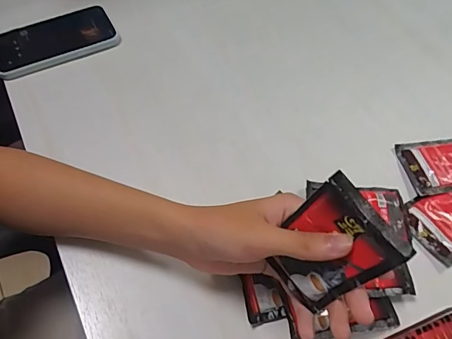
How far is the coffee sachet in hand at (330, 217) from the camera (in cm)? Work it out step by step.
Opposite edges: (289, 291), (377, 212)
True size ≈ 8.4 cm
Apparent size = sqrt((377 - 289)^2 + (291 - 212)^2) = 118 px
Focal length ≈ 410 px
Depth = focal length * true size / apparent size = 410 * 8.4 / 118 = 29.2 cm
